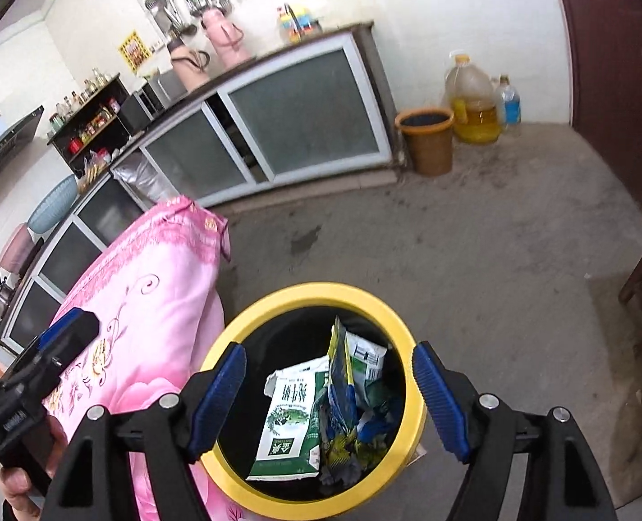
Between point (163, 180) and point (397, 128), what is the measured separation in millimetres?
1467

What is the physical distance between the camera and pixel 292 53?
821 mm

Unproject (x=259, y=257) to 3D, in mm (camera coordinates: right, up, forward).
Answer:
(-281, 16, 1256)

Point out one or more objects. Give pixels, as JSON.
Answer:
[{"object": "yellow-rimmed bin", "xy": [409, 340]}]

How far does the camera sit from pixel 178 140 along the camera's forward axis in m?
1.270

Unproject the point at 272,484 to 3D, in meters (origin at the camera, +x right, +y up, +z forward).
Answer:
(-0.053, -0.231, 0.214)

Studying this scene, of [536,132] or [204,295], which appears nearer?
[204,295]

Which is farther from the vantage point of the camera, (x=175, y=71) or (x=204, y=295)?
(x=175, y=71)

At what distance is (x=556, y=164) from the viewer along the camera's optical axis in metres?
0.915

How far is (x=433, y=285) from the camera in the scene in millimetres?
813

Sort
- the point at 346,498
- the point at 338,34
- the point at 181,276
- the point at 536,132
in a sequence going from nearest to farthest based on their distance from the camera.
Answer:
the point at 346,498
the point at 181,276
the point at 338,34
the point at 536,132

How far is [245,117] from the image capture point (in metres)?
1.089

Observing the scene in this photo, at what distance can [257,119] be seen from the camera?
109.1 cm

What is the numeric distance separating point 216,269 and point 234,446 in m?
0.440

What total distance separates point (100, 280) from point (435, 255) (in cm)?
103.0

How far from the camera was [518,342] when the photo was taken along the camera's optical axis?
581 millimetres

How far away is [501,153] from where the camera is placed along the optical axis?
1.102m

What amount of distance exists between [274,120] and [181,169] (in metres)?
0.728
